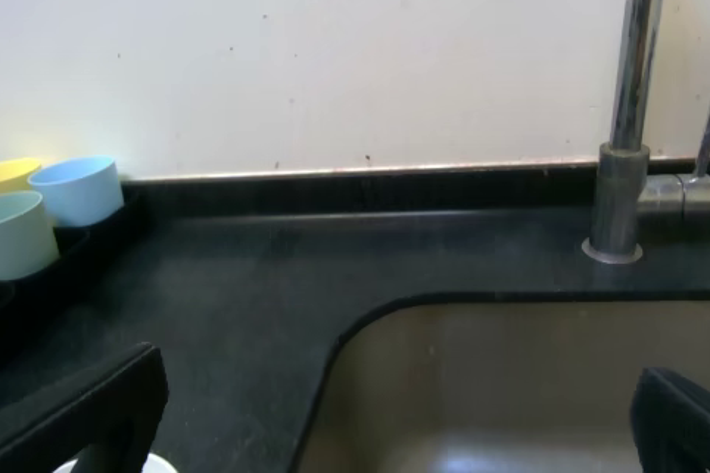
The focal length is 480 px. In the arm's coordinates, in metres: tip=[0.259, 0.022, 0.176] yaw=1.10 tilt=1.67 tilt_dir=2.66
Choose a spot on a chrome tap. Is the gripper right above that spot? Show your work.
Chrome tap: pixel (637, 90)
Going straight down, the gripper lands: below the picture
Gap right in the picture ≈ 0.159 m
Gap up in the picture ≈ 0.316 m
Picture right, in the arm's axes = (cos(yaw), sin(yaw)) = (cos(1.10), sin(1.10)) = (0.454, 0.891)
Picture up, in the arm's axes = (-sin(yaw), cos(yaw)) = (-0.891, 0.454)
Move = gap right × picture right + gap up × picture up = 0.159 × (0.454, 0.891) + 0.316 × (-0.891, 0.454) = (-0.209, 0.285) m
Target = tip + move = (0.259, 0.022) + (-0.209, 0.285) = (0.050, 0.307) m
Length of the move = √((-0.209)² + 0.285²) = 0.353 m
Lined up (within 0.02 m)? 0.353 ≥ 0.02, so no
